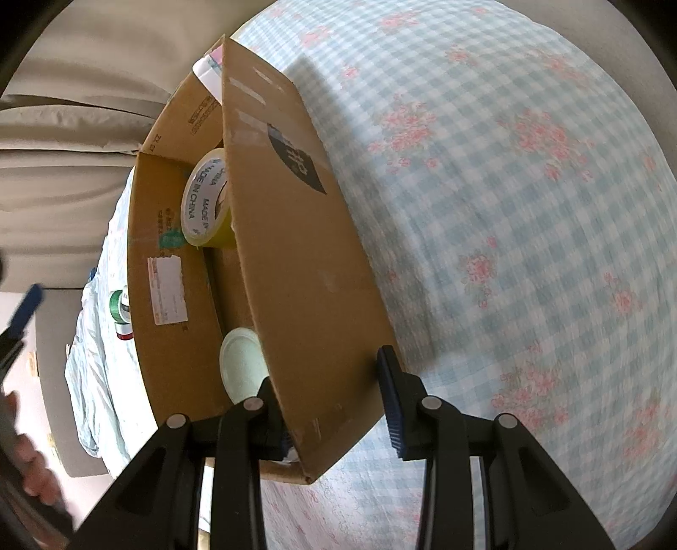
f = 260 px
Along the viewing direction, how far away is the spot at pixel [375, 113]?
0.260 metres
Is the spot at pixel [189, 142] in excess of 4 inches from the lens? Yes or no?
Yes
